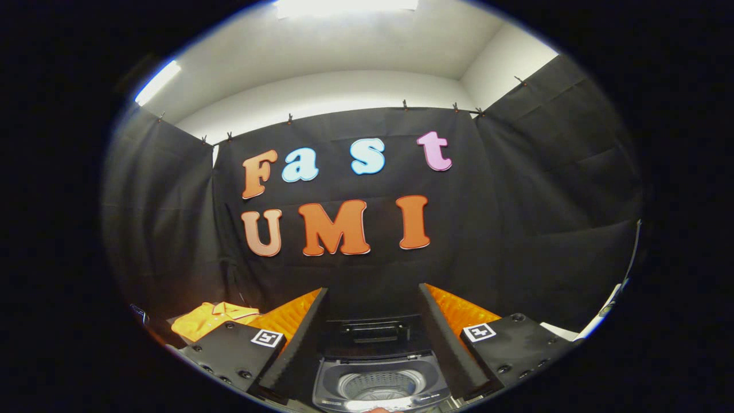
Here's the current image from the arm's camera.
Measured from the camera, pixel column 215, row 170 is 110cm away.
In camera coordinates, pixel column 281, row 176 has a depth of 109cm.
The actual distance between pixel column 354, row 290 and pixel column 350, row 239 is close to 34cm.
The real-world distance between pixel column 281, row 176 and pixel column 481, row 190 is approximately 125cm.
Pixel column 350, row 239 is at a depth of 99cm.
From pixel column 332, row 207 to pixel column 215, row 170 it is 114cm.
